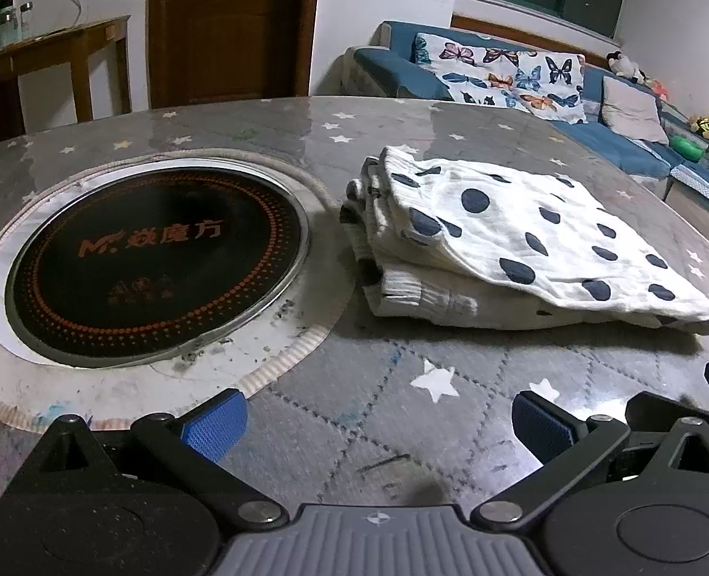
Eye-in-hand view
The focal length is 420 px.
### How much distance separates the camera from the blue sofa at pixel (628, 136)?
219.7 cm from the camera.

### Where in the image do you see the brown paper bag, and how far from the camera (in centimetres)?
No brown paper bag in view, so I can't say.

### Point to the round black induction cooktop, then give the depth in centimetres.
(155, 264), 26.0 cm

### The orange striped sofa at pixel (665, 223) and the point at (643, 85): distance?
No orange striped sofa in view, so I can't say.

